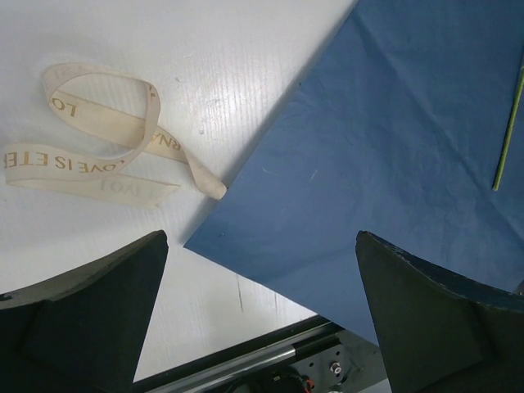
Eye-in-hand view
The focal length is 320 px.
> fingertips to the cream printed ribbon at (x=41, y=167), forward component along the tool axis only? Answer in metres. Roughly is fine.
Roughly 0.07 metres ahead of the tips.
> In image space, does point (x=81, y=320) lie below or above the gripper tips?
In the image, point (x=81, y=320) is below the gripper tips.
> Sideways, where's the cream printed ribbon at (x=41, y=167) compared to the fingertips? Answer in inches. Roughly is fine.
Should be 6 inches to the left.
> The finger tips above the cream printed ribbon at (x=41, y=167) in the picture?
No.
